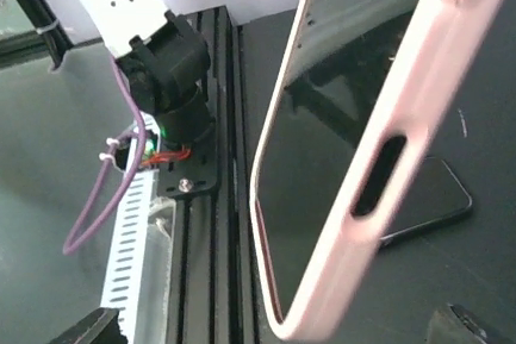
**Question:** Find a black phone and give the pixel.
**Answer:** (430, 210)

**Question:** is there a pink case here
**Answer:** Yes

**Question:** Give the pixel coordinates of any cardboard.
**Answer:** Not in view

